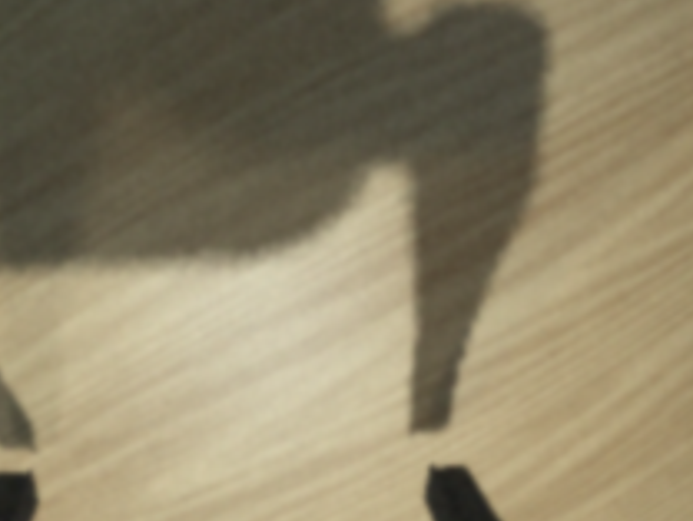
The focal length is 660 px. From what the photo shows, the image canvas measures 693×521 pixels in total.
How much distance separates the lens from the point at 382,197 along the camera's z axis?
0.336 ft

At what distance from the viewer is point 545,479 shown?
13.4 centimetres

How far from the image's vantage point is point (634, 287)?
11.9 cm

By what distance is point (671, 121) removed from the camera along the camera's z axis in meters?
0.11

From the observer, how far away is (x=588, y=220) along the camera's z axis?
0.11 meters

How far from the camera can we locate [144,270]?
0.325 ft

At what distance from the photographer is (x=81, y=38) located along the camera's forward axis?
0.08 metres

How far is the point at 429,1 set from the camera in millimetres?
92

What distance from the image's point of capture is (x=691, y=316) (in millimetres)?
125
